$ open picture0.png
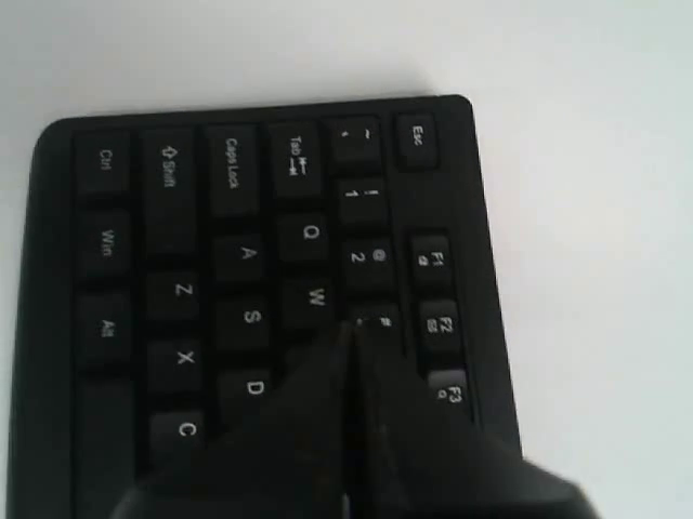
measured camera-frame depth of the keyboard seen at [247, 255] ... 155 mm
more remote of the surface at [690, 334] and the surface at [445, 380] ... The surface at [690, 334]
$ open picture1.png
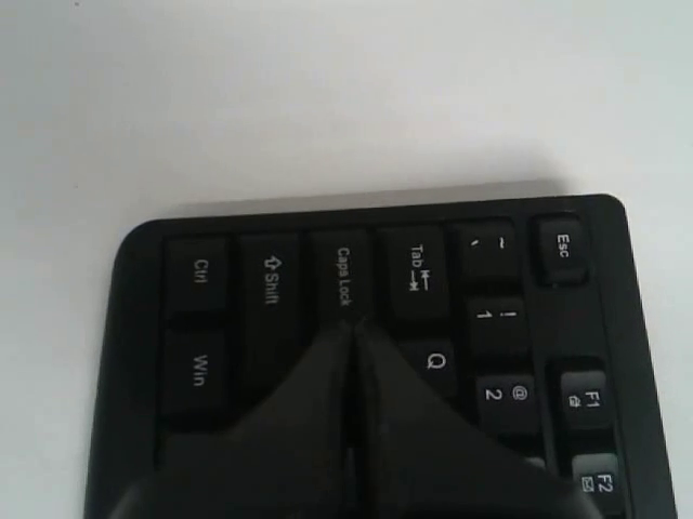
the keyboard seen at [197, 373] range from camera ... 133 mm
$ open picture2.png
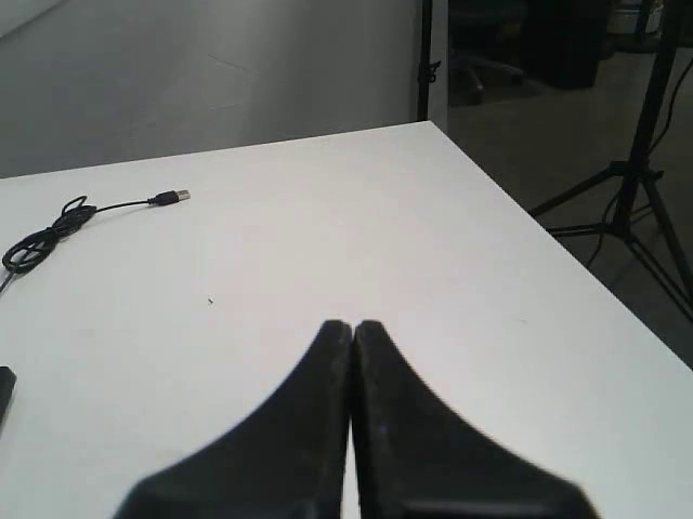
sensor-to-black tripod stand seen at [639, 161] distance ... 1188 mm
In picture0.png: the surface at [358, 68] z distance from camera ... 188 mm
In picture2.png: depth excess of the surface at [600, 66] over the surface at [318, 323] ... 2665 mm
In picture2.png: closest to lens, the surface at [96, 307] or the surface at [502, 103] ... The surface at [96, 307]
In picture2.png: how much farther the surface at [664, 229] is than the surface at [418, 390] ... 1091 mm
